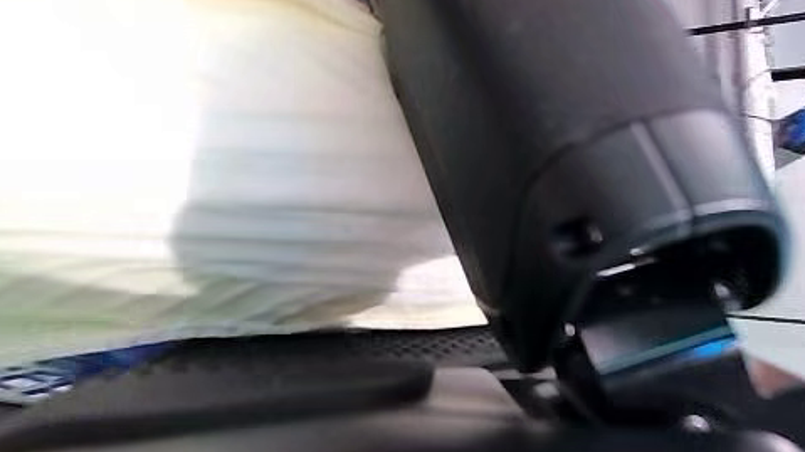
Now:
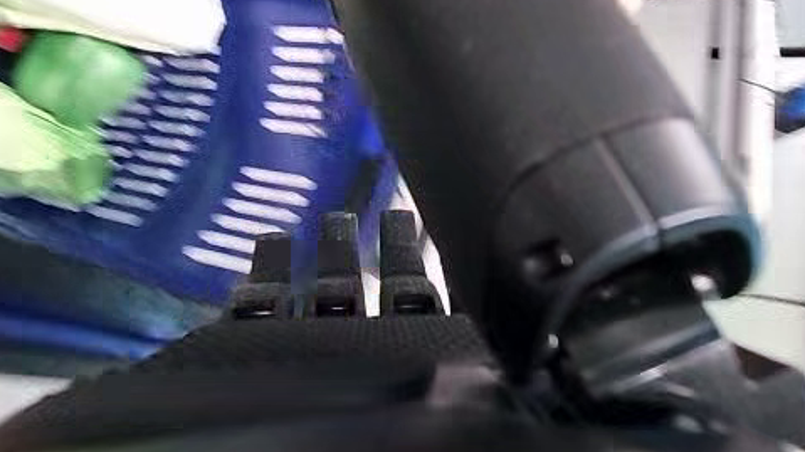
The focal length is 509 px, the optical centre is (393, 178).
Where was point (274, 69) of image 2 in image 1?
hidden
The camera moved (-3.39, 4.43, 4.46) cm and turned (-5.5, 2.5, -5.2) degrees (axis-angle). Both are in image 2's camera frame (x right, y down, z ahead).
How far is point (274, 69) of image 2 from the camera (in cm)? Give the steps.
Same point in image 1: hidden, so can't triangulate
Depth: about 37.0 cm
